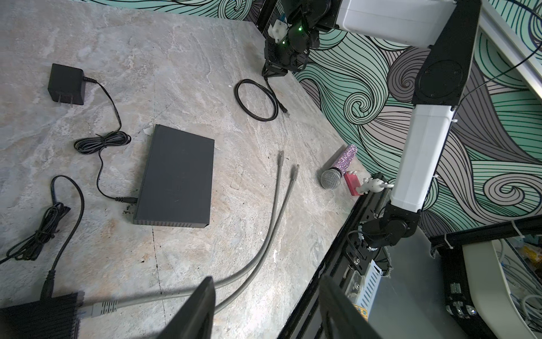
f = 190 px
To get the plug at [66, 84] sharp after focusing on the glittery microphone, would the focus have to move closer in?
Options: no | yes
yes
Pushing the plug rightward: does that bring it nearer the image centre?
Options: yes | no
yes
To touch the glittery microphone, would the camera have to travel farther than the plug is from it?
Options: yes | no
yes
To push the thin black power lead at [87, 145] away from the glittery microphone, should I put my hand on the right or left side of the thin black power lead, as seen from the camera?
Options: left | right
right
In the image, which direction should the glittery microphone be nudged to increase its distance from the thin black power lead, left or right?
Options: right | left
right
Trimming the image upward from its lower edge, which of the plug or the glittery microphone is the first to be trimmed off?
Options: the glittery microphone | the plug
the glittery microphone
